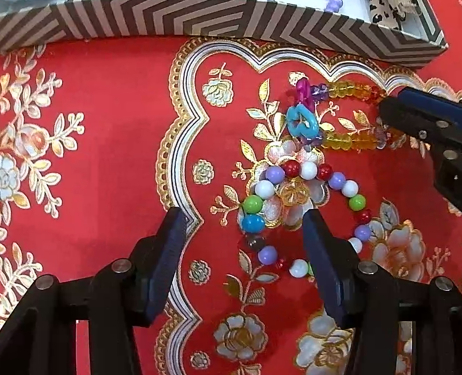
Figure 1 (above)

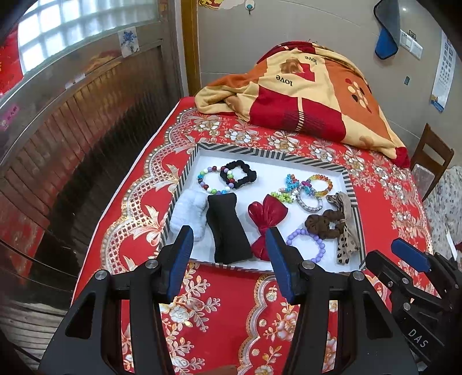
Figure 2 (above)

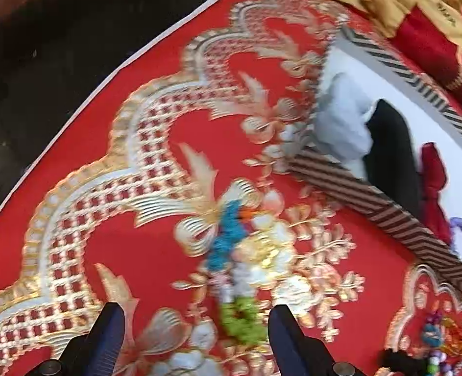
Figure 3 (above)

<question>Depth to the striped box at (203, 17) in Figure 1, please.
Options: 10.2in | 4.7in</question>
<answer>4.7in</answer>
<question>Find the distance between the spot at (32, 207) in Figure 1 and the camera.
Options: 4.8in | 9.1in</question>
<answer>4.8in</answer>
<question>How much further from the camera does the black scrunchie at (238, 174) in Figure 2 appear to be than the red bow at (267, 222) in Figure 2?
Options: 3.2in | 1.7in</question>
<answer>3.2in</answer>
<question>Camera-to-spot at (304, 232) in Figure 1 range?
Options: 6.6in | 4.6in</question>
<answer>4.6in</answer>
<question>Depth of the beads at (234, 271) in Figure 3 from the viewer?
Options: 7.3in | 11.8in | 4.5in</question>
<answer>7.3in</answer>
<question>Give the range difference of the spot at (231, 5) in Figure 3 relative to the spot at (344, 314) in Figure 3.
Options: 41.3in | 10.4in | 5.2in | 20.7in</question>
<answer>5.2in</answer>
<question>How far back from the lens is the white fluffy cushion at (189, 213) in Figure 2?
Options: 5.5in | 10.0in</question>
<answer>10.0in</answer>
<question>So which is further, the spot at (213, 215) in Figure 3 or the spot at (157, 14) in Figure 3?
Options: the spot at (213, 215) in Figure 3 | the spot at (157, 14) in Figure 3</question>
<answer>the spot at (157, 14) in Figure 3</answer>
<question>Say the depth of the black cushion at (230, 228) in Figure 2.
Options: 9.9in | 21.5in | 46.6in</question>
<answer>9.9in</answer>
